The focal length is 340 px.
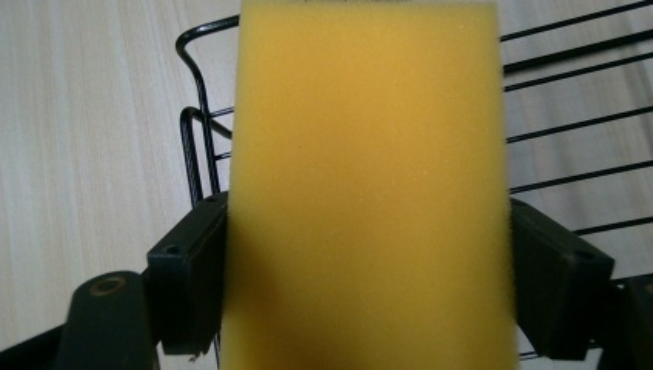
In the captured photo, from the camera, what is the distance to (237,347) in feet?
0.244

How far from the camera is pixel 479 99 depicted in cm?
7.5

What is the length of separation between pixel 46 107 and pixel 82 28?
4.7 centimetres

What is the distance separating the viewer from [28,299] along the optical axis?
17.3 centimetres

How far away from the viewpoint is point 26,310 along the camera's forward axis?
0.173 metres

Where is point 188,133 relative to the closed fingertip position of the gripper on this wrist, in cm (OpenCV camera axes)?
(-5.9, -2.5, 0.9)

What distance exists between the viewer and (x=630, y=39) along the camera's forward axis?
0.145 metres

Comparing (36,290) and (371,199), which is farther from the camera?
(36,290)

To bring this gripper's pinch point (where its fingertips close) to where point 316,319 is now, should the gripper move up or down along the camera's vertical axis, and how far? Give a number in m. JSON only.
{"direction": "down", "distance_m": 0.022}

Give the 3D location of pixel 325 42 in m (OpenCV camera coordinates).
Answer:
(0.000, -0.032, 0.075)

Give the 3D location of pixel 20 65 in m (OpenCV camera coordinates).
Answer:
(-0.170, -0.067, 0.186)

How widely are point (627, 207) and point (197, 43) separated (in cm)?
21.2

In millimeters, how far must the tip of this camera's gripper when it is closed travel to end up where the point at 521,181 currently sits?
84

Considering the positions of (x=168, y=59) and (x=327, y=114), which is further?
(x=168, y=59)

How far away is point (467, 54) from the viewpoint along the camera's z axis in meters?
0.076

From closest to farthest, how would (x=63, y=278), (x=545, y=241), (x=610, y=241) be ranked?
(x=545, y=241) < (x=610, y=241) < (x=63, y=278)

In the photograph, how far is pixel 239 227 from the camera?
0.076 m

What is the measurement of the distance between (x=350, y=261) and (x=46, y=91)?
205 mm

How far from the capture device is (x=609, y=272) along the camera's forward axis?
60 mm

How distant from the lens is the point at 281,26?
77 mm

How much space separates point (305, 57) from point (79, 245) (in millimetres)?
168

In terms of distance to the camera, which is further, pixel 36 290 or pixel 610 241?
pixel 36 290

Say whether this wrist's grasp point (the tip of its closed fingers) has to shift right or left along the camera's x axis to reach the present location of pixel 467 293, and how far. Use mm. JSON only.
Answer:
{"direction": "right", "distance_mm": 21}

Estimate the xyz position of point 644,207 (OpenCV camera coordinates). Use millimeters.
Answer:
(133, 10, 139)

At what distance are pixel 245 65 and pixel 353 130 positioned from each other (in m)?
0.030

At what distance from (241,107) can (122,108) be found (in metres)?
0.132

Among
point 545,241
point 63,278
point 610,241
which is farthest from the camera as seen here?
point 63,278
